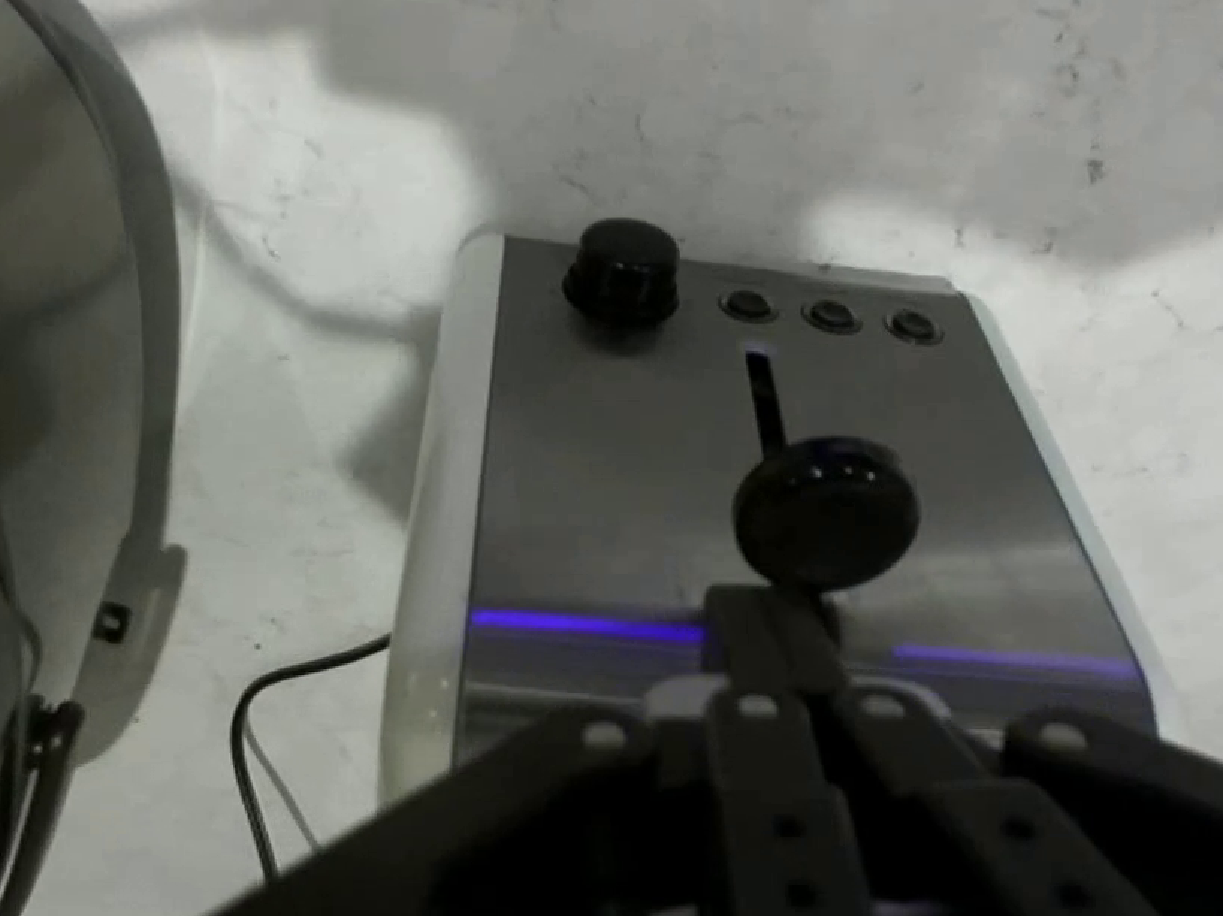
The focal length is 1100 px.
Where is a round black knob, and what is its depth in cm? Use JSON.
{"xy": [826, 514], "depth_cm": 19.1}
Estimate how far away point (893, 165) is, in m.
0.31
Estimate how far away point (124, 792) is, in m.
0.54
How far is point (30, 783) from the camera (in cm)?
29.7
